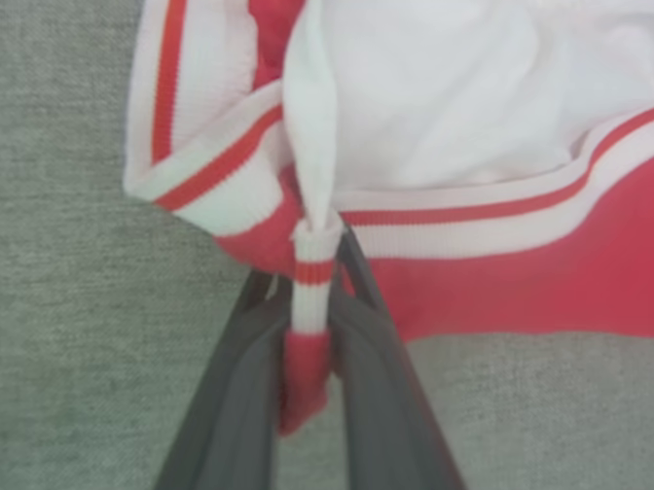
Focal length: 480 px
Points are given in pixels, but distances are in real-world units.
* **distance between the spot at x=64, y=145 and the spot at x=205, y=15:** 0.04 metres
* **distance between the spot at x=191, y=375 and the spot at x=473, y=278:** 0.07 metres
* **distance between the spot at x=567, y=368 and the spot at x=617, y=196:** 0.06 metres
* **the spot at x=64, y=145 depth value:** 0.11 metres
* **nearest to cam (the spot at x=205, y=15|the spot at x=567, y=368):** the spot at x=205, y=15
